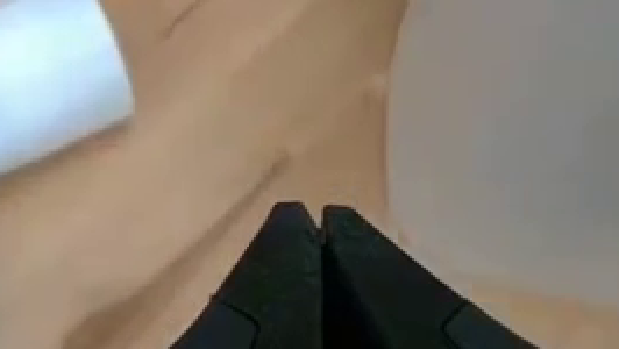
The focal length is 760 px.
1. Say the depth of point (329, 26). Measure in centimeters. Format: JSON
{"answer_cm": 32.9}
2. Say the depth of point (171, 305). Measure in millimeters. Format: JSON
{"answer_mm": 290}
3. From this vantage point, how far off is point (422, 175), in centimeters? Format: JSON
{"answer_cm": 31.1}
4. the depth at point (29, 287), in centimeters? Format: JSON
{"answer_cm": 28.1}
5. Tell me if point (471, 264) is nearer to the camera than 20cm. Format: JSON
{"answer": false}
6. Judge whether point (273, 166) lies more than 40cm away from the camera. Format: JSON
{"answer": false}
